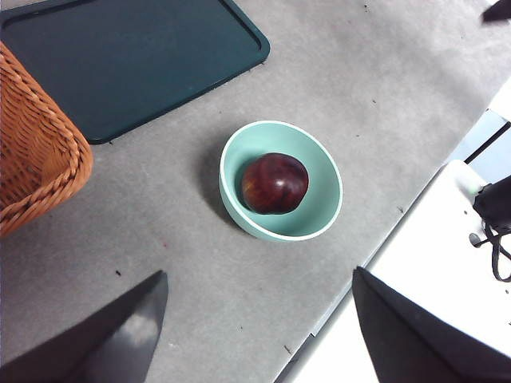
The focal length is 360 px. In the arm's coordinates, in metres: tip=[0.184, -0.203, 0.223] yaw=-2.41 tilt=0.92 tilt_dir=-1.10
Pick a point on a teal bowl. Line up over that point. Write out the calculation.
Teal bowl: at (261, 137)
Spot straight below the gripper: (183, 350)
Offset right in the image ≈ 0.053 m
Offset up in the image ≈ 0.195 m
Image right, in the arm's axes = (cos(yaw), sin(yaw)) = (cos(-2.41), sin(-2.41)) = (-0.744, -0.668)
Image up, in the arm's axes = (-sin(yaw), cos(yaw)) = (0.668, -0.744)
Move = offset right × image right + offset up × image up = 0.053 × (-0.744, -0.668) + 0.195 × (0.668, -0.744) = (0.091, -0.180) m
Target = tip + move = (0.184, -0.203) + (0.091, -0.180) = (0.275, -0.383) m
Distance to move = √(0.091² + (-0.180)²) = 0.202 m
Lined up before the move (within 0.02 m)? 0.202 ≥ 0.02, so no
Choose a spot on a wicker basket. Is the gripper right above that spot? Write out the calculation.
Wicker basket: at (46, 155)
Spot straight below the gripper: (183, 350)
Offset right in the image ≈ -0.122 m
Offset up in the image ≈ 0.129 m
Image right, in the arm's axes = (cos(yaw), sin(yaw)) = (cos(-2.41), sin(-2.41)) = (-0.744, -0.668)
Image up, in the arm's axes = (-sin(yaw), cos(yaw)) = (0.668, -0.744)
Move = offset right × image right + offset up × image up = -0.122 × (-0.744, -0.668) + 0.129 × (0.668, -0.744) = (0.177, -0.014) m
Target = tip + move = (0.184, -0.203) + (0.177, -0.014) = (0.361, -0.217) m
Distance to move = √(0.177² + (-0.014)²) = 0.178 m
Lined up (within 0.02 m)? 0.178 ≥ 0.02, so no
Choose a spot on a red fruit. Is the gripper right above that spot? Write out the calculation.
Red fruit: at (275, 179)
Spot straight below the gripper: (183, 350)
Offset right in the image ≈ 0.060 m
Offset up in the image ≈ 0.134 m
Image right, in the arm's axes = (cos(yaw), sin(yaw)) = (cos(-2.41), sin(-2.41)) = (-0.744, -0.668)
Image up, in the arm's axes = (-sin(yaw), cos(yaw)) = (0.668, -0.744)
Move = offset right × image right + offset up × image up = 0.060 × (-0.744, -0.668) + 0.134 × (0.668, -0.744) = (0.045, -0.140) m
Target = tip + move = (0.184, -0.203) + (0.045, -0.140) = (0.229, -0.343) m
Distance to move = √(0.045² + (-0.140)²) = 0.147 m
Lined up (within 0.02 m)? 0.147 ≥ 0.02, so no
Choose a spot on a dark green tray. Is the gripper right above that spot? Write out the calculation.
Dark green tray: at (117, 63)
Spot straight below the gripper: (183, 350)
Offset right in the image ≈ -0.096 m
Offset up in the image ≈ 0.265 m
Image right, in the arm's axes = (cos(yaw), sin(yaw)) = (cos(-2.41), sin(-2.41)) = (-0.744, -0.668)
Image up, in the arm's axes = (-sin(yaw), cos(yaw)) = (0.668, -0.744)
Move = offset right × image right + offset up × image up = -0.096 × (-0.744, -0.668) + 0.265 × (0.668, -0.744) = (0.248, -0.133) m
Target = tip + move = (0.184, -0.203) + (0.248, -0.133) = (0.432, -0.336) m
Distance to move = √(0.248² + (-0.133)²) = 0.281 m
Lined up (within 0.02 m)? 0.281 ≥ 0.02, so no
